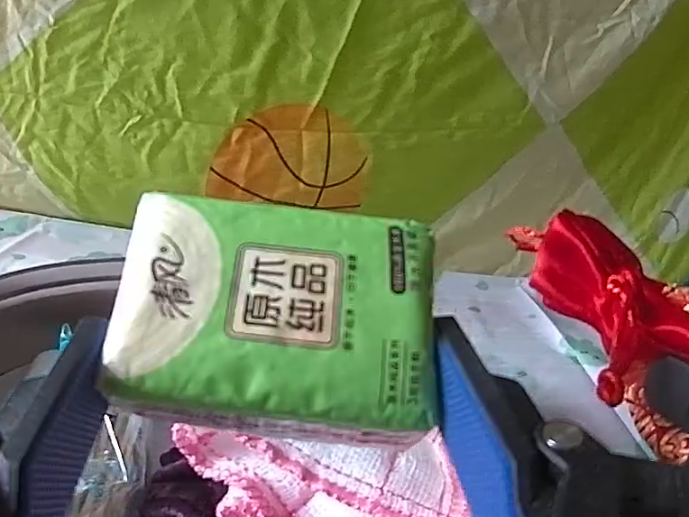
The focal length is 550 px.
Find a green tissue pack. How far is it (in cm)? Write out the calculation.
Location: (261, 318)
Edge pixels: (116, 302), (432, 338)
Size in the image = sqrt((432 - 116)^2 + (338 - 302)^2) = 318 px
Real size ≈ 6.4 cm
Distance = focal length * real size / size in the image = 550 * 6.4 / 318 = 11.1 cm
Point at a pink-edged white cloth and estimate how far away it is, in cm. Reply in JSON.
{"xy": [361, 514], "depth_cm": 16.0}
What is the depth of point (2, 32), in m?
0.47
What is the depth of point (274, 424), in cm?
9.9
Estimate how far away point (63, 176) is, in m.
0.51
